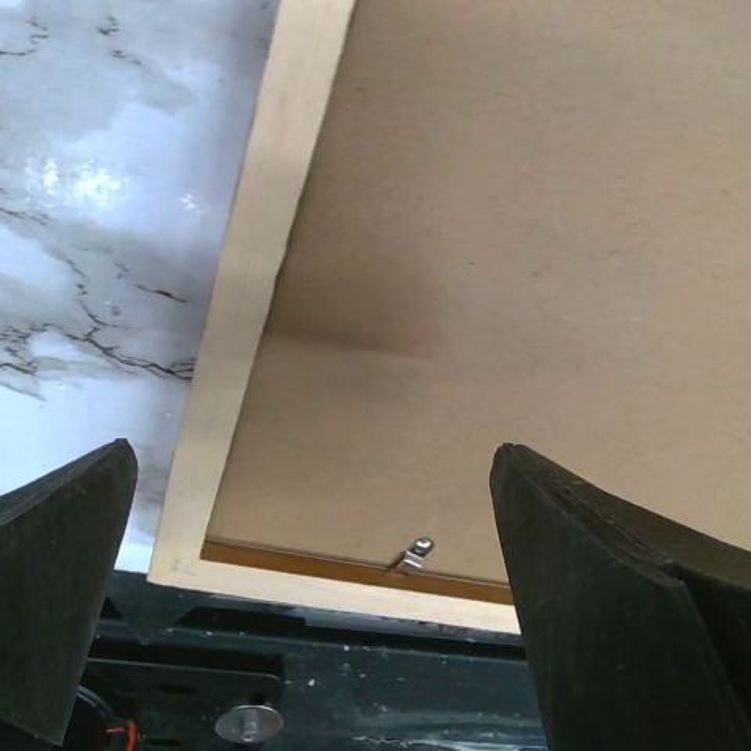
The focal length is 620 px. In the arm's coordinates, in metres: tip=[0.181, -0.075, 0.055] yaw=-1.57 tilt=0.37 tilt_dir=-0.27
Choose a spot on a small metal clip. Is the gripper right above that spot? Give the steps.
Small metal clip: at (412, 559)
Spot straight below the gripper: (306, 377)
Gap right in the image ≈ 0.036 m
Gap up in the image ≈ -0.075 m
Image right, in the arm's axes = (cos(yaw), sin(yaw)) = (cos(-1.57), sin(-1.57)) = (0.001, -1.000)
Image up, in the arm's axes = (-sin(yaw), cos(yaw)) = (1.000, 0.001)
Move = gap right * image right + gap up * image up = 0.036 * (0.001, -1.000) + (-0.075) * (1.000, 0.001) = (-0.075, -0.036) m
Target = tip + move = (0.181, -0.075) + (-0.075, -0.036) = (0.106, -0.111) m
Length of the move = sqrt((-0.075)^2 + (-0.036)^2) = 0.083 m
Lined up (within 0.02 m)? 0.083 >= 0.02, so no
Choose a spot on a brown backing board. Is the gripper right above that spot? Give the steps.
Brown backing board: at (562, 243)
Spot straight below the gripper: (306, 377)
Gap right in the image ≈ 0.074 m
Gap up in the image ≈ 0.038 m
Image right, in the arm's axes = (cos(yaw), sin(yaw)) = (cos(-1.57), sin(-1.57)) = (0.001, -1.000)
Image up, in the arm's axes = (-sin(yaw), cos(yaw)) = (1.000, 0.001)
Move = gap right * image right + gap up * image up = 0.074 * (0.001, -1.000) + 0.038 * (1.000, 0.001) = (0.038, -0.074) m
Target = tip + move = (0.181, -0.075) + (0.038, -0.074) = (0.219, -0.149) m
Length of the move = sqrt(0.038^2 + (-0.074)^2) = 0.083 m
Lined up (within 0.02 m)? 0.083 >= 0.02, so no
